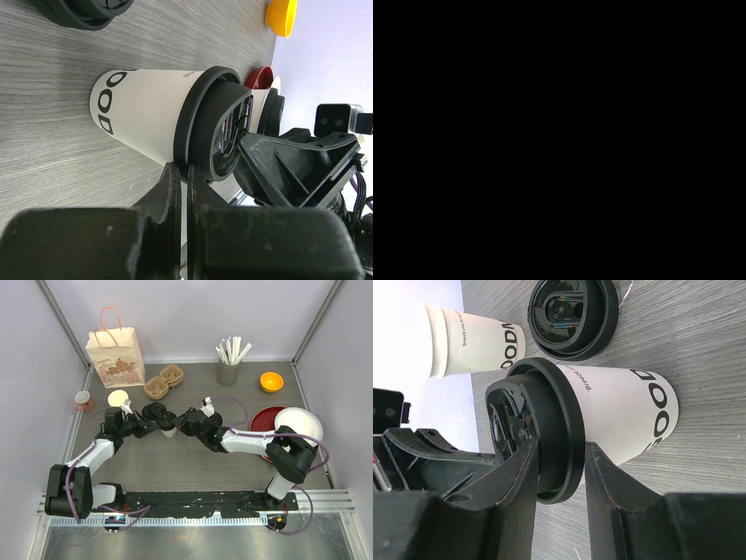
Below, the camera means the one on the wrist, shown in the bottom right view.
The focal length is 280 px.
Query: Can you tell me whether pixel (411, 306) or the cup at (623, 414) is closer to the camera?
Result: the cup at (623, 414)
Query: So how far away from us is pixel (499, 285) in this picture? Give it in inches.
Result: 17 in
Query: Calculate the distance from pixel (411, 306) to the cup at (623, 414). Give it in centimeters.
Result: 60 cm
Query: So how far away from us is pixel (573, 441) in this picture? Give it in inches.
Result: 5 in
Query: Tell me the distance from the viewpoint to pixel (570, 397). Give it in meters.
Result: 0.14 m
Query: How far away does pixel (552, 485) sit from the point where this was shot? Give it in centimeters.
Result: 15 cm
